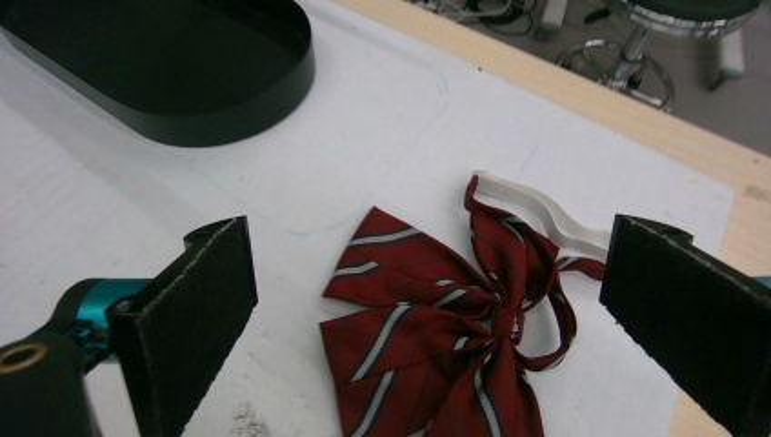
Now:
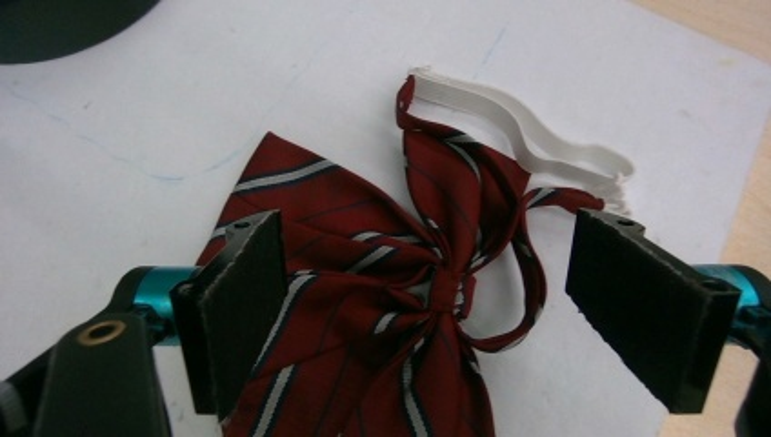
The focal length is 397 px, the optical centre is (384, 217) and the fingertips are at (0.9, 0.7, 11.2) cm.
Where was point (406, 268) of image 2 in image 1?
[475, 306]
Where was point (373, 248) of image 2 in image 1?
[451, 290]
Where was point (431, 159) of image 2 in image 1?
[491, 232]
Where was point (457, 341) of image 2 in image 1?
[514, 358]
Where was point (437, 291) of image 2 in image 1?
[498, 322]
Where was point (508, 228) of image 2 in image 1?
[546, 283]
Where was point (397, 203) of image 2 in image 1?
[466, 261]
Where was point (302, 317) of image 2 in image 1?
[400, 336]
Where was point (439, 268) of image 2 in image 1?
[499, 307]
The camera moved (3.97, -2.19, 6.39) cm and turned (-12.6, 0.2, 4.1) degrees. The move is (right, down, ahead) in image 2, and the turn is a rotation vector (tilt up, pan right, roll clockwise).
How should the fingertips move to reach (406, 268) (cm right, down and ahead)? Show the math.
In image 1: (475, 306)
Lens distortion: small
Without the rotation = (475, 306) rotated by (12.6, -0.2, -4.1) degrees = (474, 211)
Shift in x = 474 − 406 = 68 px
Pixels from centre = 474 − 384 = 90 px
Depth = (focal length × move right − pixels from centre × move ahead) / shift = (397 × 3.97 − 90 × 6.39) / 68 = (1576.09 − 575.1) / 68 = 1000.99 / 68 = 14.7 cm
Right of the camera = (x − centre x) × depth / focal length = (406 − 384) × 14.7 / 397 = 0.8 cm
Down from the camera = (y − centre y) × depth / focal length = (268 − 217) × 14.7 / 397 = 1.9 cm
From the fingertips = (right, down, depth) − fingertips = (0.8, 1.9, 14.7) − (0.9, 0.7, 11.2) = (-0.1, 1.2, 3.5) cm
Would the fingertips close on that exact spot? no
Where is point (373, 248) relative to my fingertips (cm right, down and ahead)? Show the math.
In image 1: (451, 290)
Lens distortion: small
Without the rotation = (451, 290) rotated by (12.6, -0.2, -4.1) degrees = (450, 197)
Shift in x = 450 − 373 = 77 px
Pixels from centre = 450 − 384 = 66 px
Depth = (focal length × move right − pixels from centre × move ahead) / shift = (397 × 3.97 − 66 × 6.39) / 77 = (1576.09 − 421.74) / 77 = 1154.35 / 77 = 15.0 cm
Right of the camera = (x − centre x) × depth / focal length = (373 − 384) × 15.0 / 397 = -0.4 cm
Down from the camera = (y − centre y) × depth / focal length = (248 − 217) × 15.0 / 397 = 1.2 cm
From the fingertips = (right, down, depth) − fingertips = (-0.4, 1.2, 15.0) − (0.9, 0.7, 11.2) = (-1.3, 0.5, 3.8) cm
Would the fingertips close on that exact spot? no
